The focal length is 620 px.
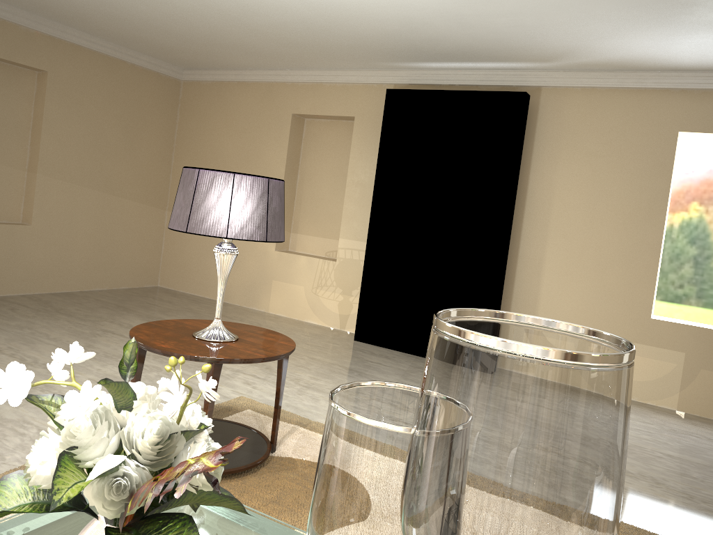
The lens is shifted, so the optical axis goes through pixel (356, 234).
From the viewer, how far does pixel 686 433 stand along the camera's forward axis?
3800mm

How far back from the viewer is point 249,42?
5.09 meters

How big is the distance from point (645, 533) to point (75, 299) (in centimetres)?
479

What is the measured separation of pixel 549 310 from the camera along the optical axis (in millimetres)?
4742

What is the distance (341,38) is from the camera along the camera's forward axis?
4.63 metres

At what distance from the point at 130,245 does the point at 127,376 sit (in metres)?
5.52

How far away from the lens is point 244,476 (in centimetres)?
242

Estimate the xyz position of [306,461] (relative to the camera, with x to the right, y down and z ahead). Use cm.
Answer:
(-21, 97, 264)

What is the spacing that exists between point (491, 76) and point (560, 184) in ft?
3.43

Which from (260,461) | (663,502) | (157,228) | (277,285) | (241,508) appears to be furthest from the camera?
(157,228)

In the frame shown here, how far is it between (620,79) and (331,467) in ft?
14.3

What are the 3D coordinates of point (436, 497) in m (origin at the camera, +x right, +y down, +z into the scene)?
(0.09, 0.28, 0.67)

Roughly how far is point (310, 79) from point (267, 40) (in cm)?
91

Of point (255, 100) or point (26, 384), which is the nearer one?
point (26, 384)

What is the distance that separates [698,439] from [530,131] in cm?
244

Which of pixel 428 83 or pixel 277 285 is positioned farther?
pixel 277 285

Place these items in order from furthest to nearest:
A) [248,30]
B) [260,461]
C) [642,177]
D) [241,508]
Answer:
1. [248,30]
2. [642,177]
3. [260,461]
4. [241,508]

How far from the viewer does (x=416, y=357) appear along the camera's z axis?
16.1ft

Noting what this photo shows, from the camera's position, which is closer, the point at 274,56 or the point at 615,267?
the point at 615,267

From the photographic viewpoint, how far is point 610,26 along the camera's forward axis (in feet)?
11.9

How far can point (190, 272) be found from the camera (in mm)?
6514

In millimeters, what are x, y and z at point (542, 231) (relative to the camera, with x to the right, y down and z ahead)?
(1440, -22, 4784)

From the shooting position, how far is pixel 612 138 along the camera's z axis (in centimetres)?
456
